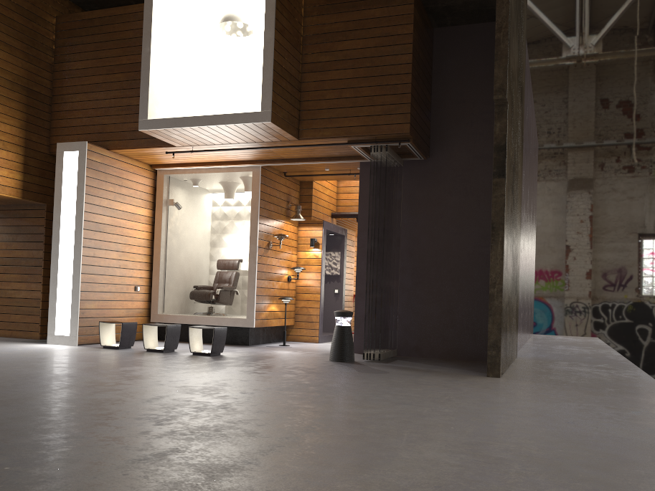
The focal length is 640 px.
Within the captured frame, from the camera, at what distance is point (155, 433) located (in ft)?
12.3

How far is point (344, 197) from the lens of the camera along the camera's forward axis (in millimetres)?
13411

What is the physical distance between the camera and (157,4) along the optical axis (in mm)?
9062

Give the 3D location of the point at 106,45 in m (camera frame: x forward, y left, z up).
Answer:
(10.35, 3.52, 3.18)

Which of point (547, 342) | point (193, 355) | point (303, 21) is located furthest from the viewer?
point (547, 342)

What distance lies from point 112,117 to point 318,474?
8.54 meters

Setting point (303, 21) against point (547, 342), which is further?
point (547, 342)

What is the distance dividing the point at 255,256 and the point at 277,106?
2958mm

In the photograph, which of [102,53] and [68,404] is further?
[102,53]

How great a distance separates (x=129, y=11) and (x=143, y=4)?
26 cm

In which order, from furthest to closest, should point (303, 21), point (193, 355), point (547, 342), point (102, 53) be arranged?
point (547, 342), point (102, 53), point (303, 21), point (193, 355)

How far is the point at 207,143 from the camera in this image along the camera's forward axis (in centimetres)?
948

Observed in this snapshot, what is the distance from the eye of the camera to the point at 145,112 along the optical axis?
885 centimetres

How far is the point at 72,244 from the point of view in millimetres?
9637

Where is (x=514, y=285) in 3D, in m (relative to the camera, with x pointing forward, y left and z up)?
(9.21, -2.72, -0.59)

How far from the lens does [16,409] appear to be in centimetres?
432

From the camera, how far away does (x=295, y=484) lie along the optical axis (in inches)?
110

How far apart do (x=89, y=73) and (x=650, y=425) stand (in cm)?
945

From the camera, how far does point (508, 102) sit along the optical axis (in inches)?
296

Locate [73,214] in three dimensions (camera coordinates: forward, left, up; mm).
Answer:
(9678, 3839, 462)

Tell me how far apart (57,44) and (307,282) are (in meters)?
5.85

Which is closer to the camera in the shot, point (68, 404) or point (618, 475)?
point (618, 475)

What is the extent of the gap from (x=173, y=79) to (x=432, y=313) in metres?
5.16
